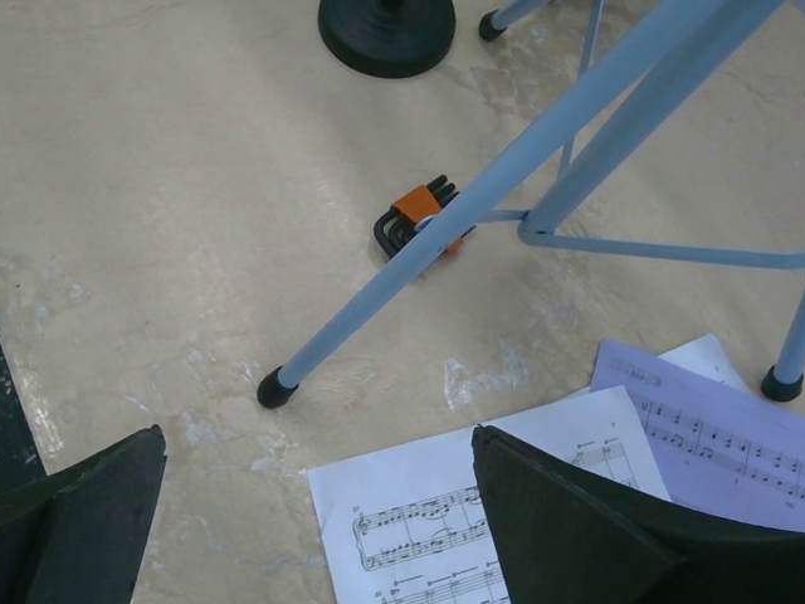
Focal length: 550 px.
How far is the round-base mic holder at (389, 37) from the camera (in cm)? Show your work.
True size: about 10.1 cm
Edge pixels: (322, 39), (452, 39)
Size in the image = 452 - 322 = 130 px
Depth = focal length * true size / size in the image = 550 * 10.1 / 130 = 42.7 cm
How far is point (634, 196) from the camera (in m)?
0.404
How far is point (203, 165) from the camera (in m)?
0.387
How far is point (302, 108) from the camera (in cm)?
40.8
